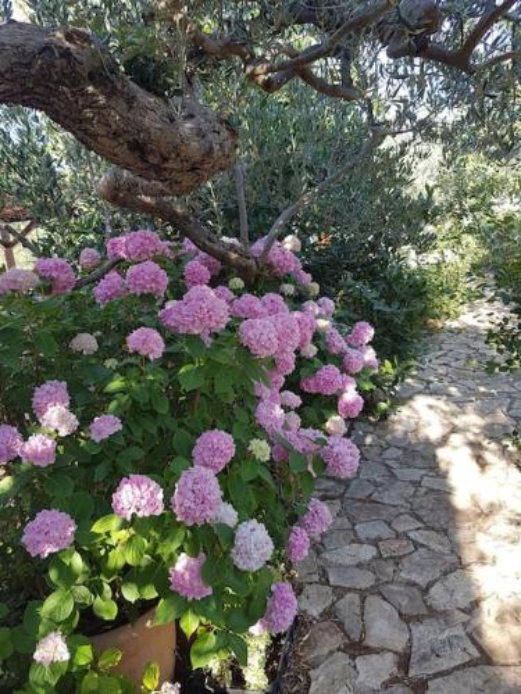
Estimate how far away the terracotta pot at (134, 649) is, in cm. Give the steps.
Opposite edges: (90, 641), (176, 641)
Real span ≈ 30.6 cm
Span in the image = 176 − 90 = 86 px
Focal length ≈ 570 px
Distance = focal length × real span / span in the image = 570 × 30.6 / 86 = 202.8 cm
